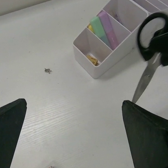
What's the length of the vector from point (1, 147) to point (11, 96), in cm? Roughly is fine. Answer in JSON.

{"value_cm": 34}

Guess how far point (103, 143) is from the lens. Use cm. Roughly is fine. Answer in JSON.

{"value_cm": 36}

Find which of point (0, 128) and point (9, 63) lies farther from the camera. Answer in JSON.

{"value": "point (9, 63)"}

Estimate depth: point (32, 47). Use cm. Roughly is fine. Answer in JSON.

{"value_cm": 47}

What's the camera depth reading for point (1, 147), in cm? Roughly is fine. Answer in JSON.

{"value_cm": 10}

How far away from the viewer does point (11, 96) sit, in cm? Roughly is fine. Answer in JSON.

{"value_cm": 41}

Range to point (100, 88), in cm? Roughly is fine. Answer in JSON.

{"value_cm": 42}

What distance is there between point (9, 63) and point (32, 47), in cm? Roughly is fine. Answer in JSON.

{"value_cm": 8}

